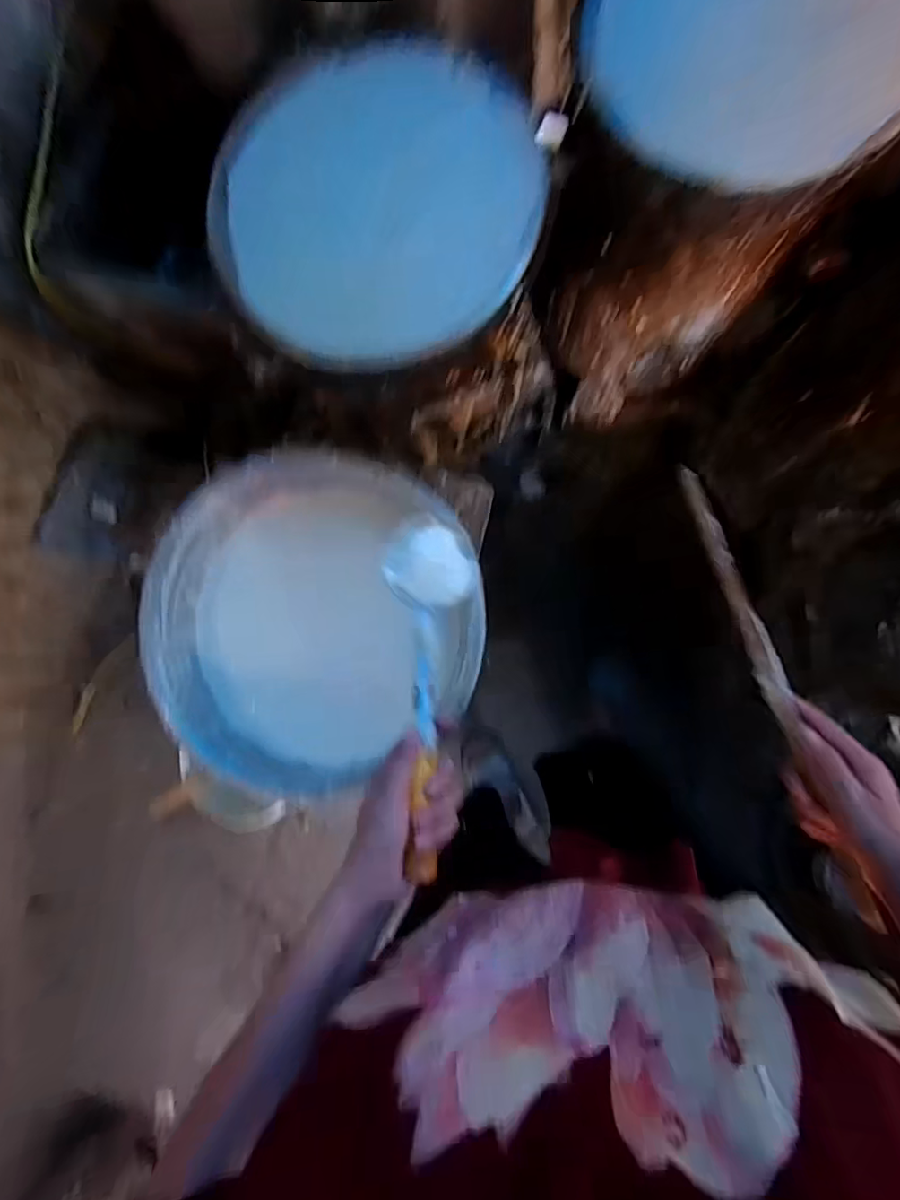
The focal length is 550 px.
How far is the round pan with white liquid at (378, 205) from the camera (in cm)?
62.2
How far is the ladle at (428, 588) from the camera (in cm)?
51.7
